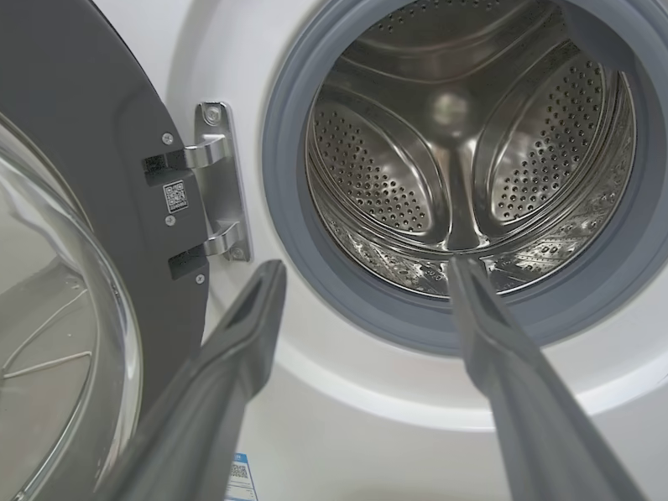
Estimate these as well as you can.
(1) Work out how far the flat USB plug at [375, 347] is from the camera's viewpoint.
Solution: I can't spot any flat USB plug.
(2) Please report the distance between the lens and the drum at [463, 149].
Solution: 684 mm
